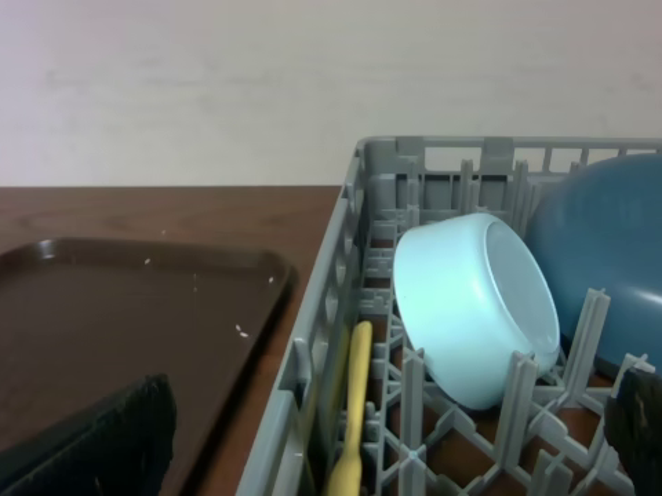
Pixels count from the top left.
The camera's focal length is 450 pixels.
Query: Robot, how far forward along the tool axis is the cream spoon at pixel (353, 400) from your fingertips?
Result: 0.134 m.
Query: Could you tell me how far to the left or right the cream spoon at pixel (353, 400) is from the fingers?
Result: Left 0.020 m.
